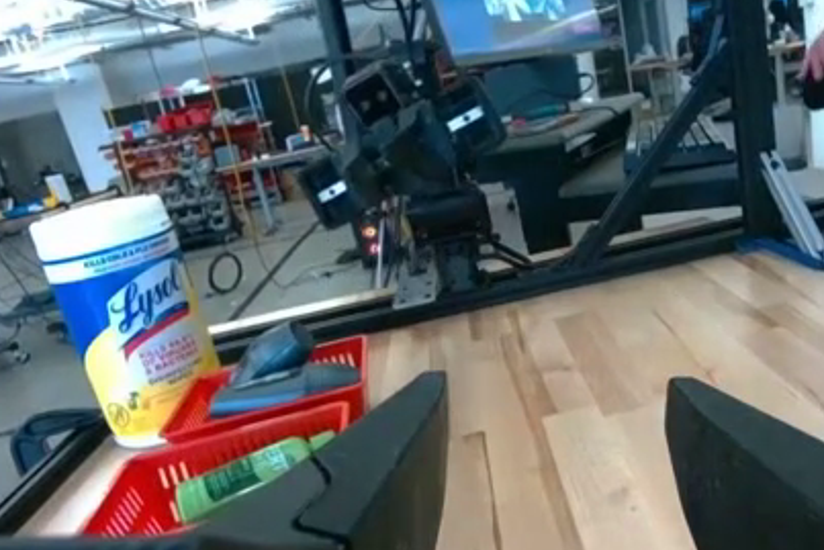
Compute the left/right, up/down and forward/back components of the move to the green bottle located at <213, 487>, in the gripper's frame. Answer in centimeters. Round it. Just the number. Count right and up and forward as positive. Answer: -18, -19, 23
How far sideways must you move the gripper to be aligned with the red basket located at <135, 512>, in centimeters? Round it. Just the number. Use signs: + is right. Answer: -24
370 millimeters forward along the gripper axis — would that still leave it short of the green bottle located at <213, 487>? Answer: no
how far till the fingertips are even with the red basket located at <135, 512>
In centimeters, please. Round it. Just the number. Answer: 25
